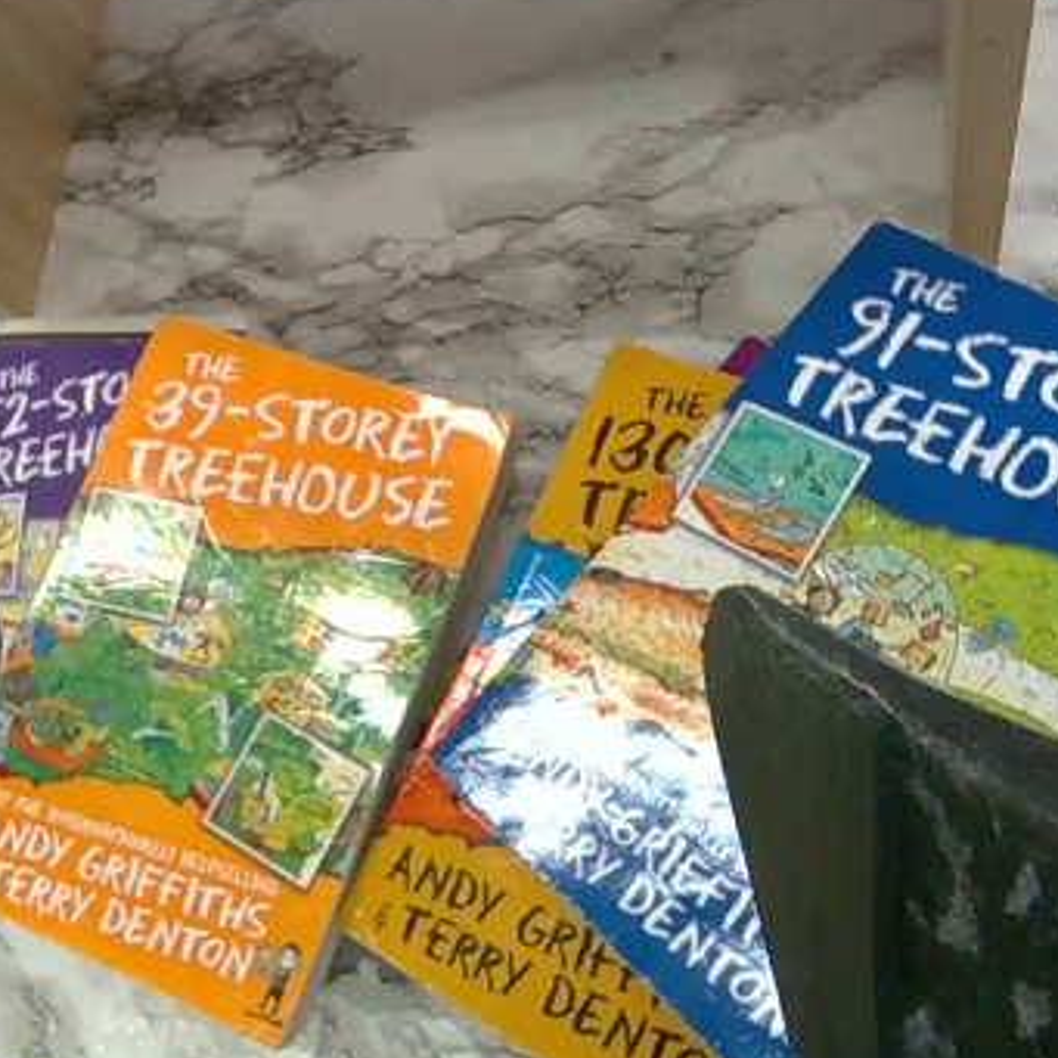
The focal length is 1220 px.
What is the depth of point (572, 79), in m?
0.477
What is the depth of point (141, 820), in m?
0.365
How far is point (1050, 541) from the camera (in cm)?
28.7
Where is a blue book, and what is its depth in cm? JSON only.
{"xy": [1040, 510], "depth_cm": 29.1}
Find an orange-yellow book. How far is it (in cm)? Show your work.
Position in the image: (228, 665)
Edge pixels: (103, 959), (350, 373)
Span in the image = √((350 - 103)² + (959 - 373)²) = 636 px
Actual span ≈ 19.4 cm
Distance = focal length × actual span / span in the image = 1220 × 19.4 / 636 = 37.2 cm
